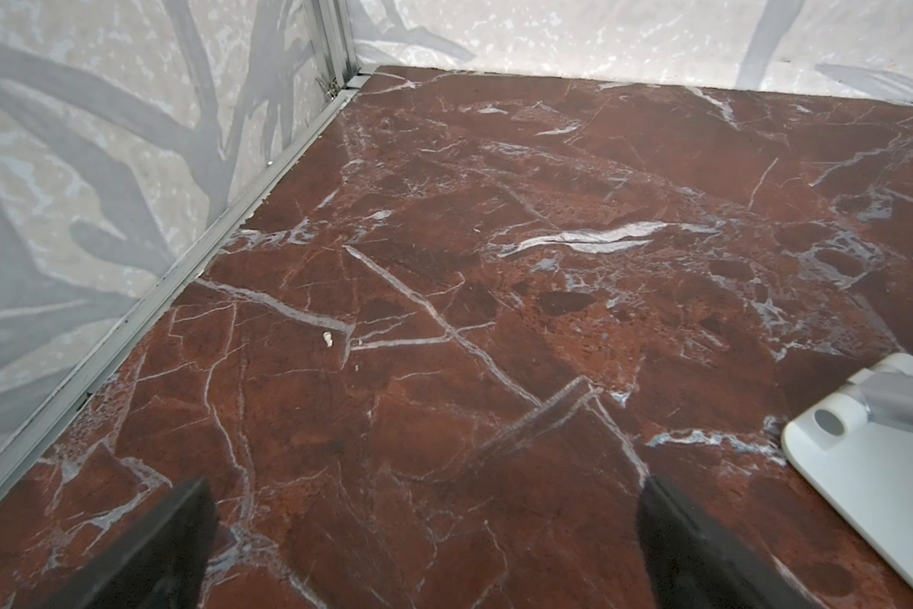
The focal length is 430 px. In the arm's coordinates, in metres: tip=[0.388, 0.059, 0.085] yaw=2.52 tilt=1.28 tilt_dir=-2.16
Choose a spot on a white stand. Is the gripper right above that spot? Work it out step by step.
White stand: pixel (910, 513)
Spot straight below the gripper: (443, 592)
Offset right in the picture: about 0.152 m
Offset up in the picture: about 0.013 m
Picture right, in the arm's axes = (cos(yaw), sin(yaw)) = (cos(2.52), sin(2.52)) = (-0.813, 0.582)
Picture up, in the arm's axes = (-sin(yaw), cos(yaw)) = (-0.582, -0.813)
Move = offset right * picture right + offset up * picture up = 0.152 * (-0.813, 0.582) + 0.013 * (-0.582, -0.813) = (-0.131, 0.078) m
New position = tip + move = (0.388, 0.059) + (-0.131, 0.078) = (0.257, 0.137) m
Length of the move = sqrt((-0.131)^2 + 0.078^2) = 0.152 m
Lined up (within 0.02 m)? 0.152 >= 0.02, so no
